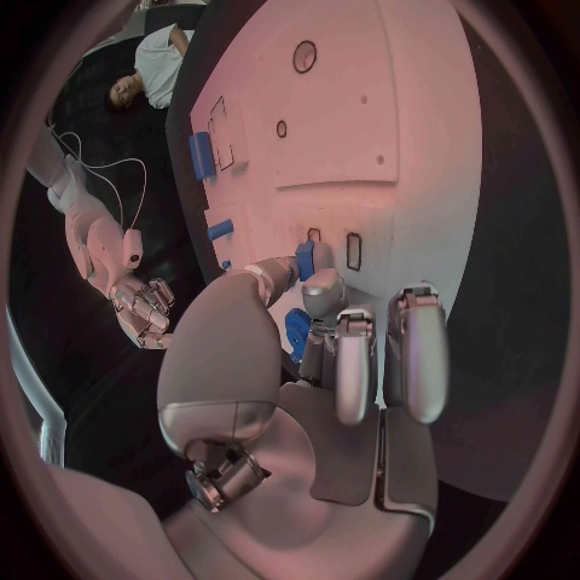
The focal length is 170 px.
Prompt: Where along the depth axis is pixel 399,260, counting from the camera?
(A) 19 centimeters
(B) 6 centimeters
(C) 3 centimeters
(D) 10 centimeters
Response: (D)

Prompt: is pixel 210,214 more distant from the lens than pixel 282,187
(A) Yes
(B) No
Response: (A)

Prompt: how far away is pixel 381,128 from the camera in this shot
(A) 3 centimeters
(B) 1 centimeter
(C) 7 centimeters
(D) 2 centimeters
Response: (C)

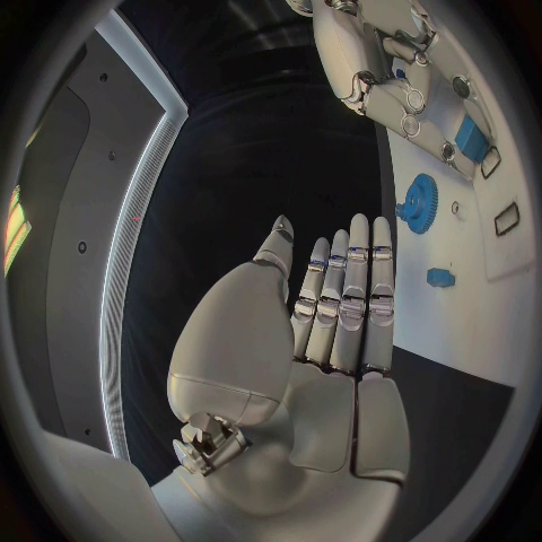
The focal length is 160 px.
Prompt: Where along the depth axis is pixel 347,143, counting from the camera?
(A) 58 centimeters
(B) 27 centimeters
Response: (A)

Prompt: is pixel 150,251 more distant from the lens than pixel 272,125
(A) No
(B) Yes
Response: (B)

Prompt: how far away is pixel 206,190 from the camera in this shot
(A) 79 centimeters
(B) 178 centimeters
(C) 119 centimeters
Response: (A)

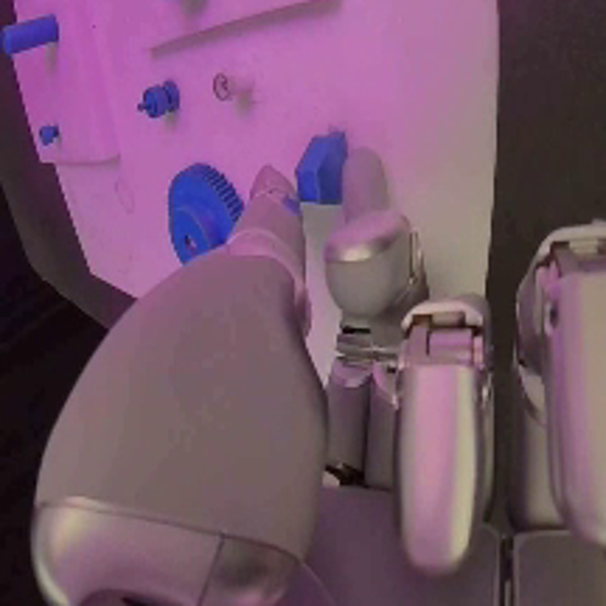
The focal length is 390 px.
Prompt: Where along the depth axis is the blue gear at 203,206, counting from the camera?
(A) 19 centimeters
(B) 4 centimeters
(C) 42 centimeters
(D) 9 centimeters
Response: (A)

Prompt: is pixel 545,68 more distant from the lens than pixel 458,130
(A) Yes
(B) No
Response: (B)

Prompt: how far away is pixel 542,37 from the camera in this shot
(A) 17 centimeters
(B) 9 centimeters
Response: (B)

